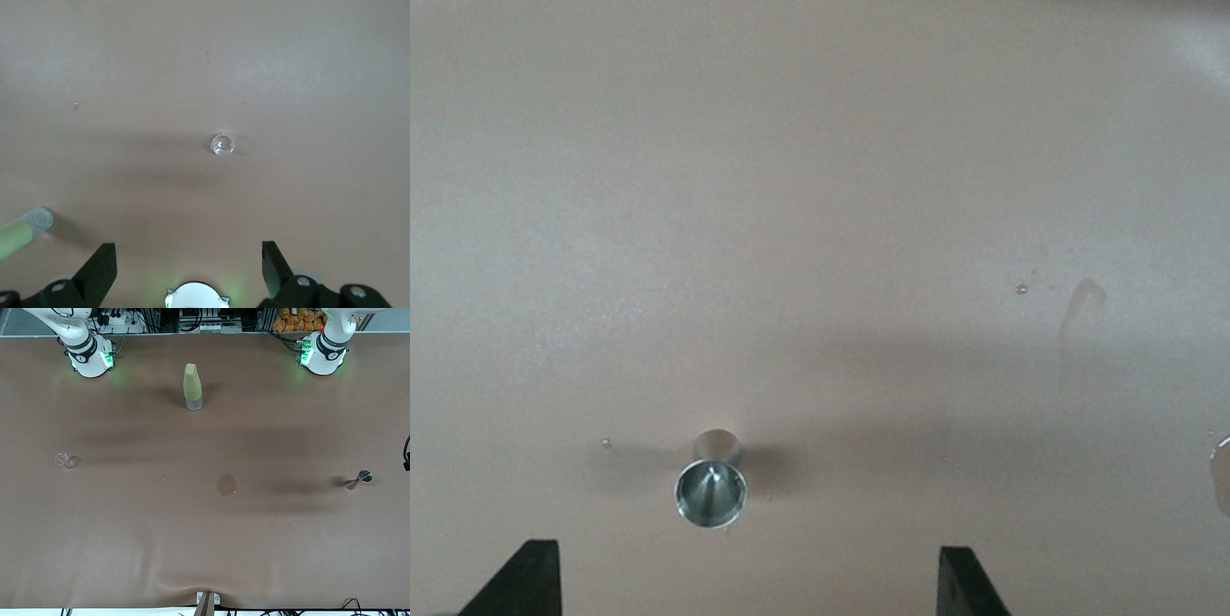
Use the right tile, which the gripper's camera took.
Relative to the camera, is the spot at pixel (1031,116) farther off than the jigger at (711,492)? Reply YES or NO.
YES
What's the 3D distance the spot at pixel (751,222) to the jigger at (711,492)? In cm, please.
approx. 22.5 cm
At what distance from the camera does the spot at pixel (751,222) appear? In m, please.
approx. 0.542 m
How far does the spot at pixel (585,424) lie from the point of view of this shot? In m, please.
approx. 0.525 m
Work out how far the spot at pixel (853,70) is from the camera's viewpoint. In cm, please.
approx. 55.2 cm
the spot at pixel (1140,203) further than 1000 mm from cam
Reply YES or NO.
NO
